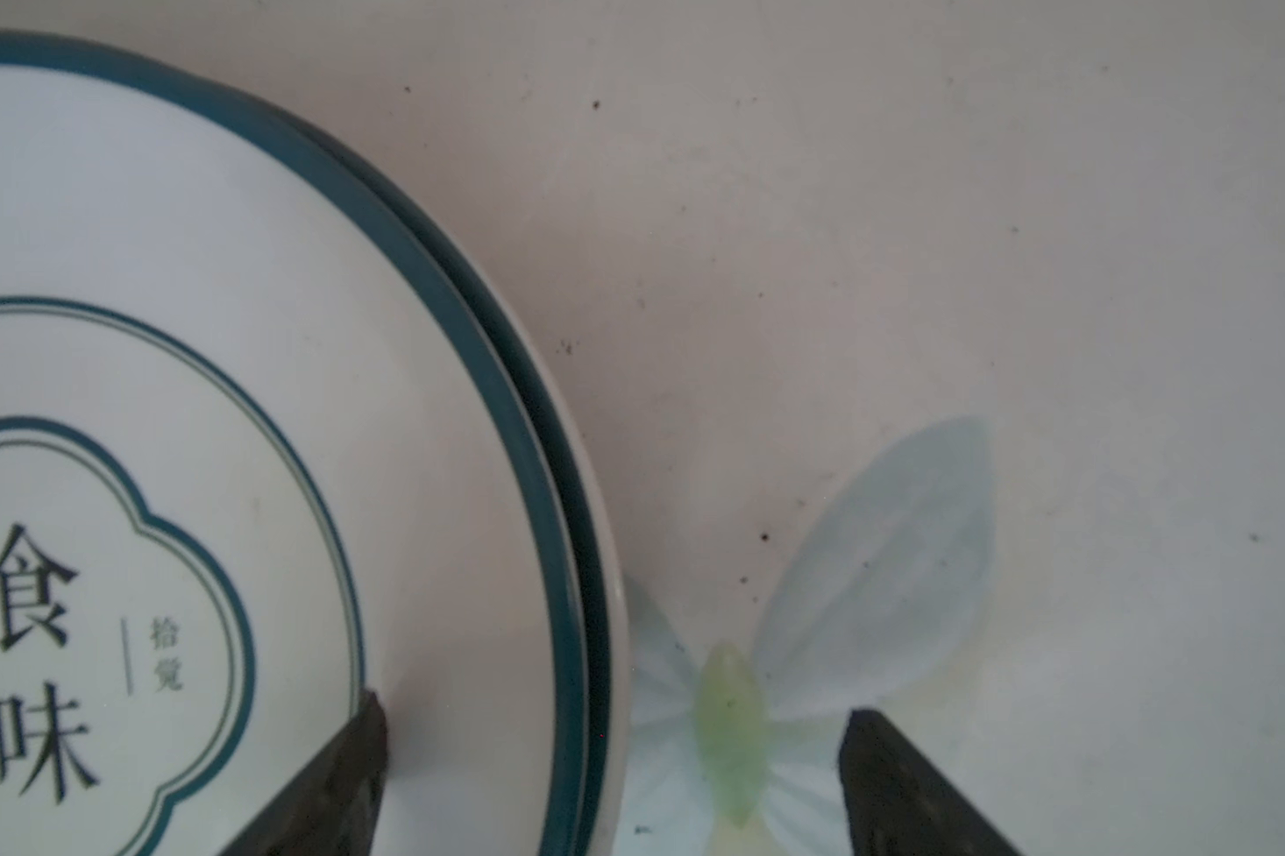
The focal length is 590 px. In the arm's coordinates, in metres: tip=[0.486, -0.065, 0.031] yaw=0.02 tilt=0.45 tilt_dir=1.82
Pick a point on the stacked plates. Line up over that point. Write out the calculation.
Stacked plates: pixel (64, 399)
Going straight down, the gripper lands at: (609, 746)
Offset right in the picture ≈ -0.088 m
Offset up in the picture ≈ 0.052 m
Picture right, in the arm's axes = (cos(yaw), sin(yaw)) = (cos(0.02), sin(0.02)) = (1.000, 0.020)
Picture up, in the arm's axes = (-sin(yaw), cos(yaw)) = (-0.020, 1.000)
Move = offset right × picture right + offset up × picture up = -0.088 × (1.000, 0.020) + 0.052 × (-0.020, 1.000) = (-0.089, 0.050) m
New position = tip + move = (0.486, -0.065) + (-0.089, 0.050) = (0.397, -0.015) m
Distance to move = √((-0.089)² + 0.050²) = 0.102 m
Lined up before moving (within 0.02 m)? 0.102 ≥ 0.02, so no
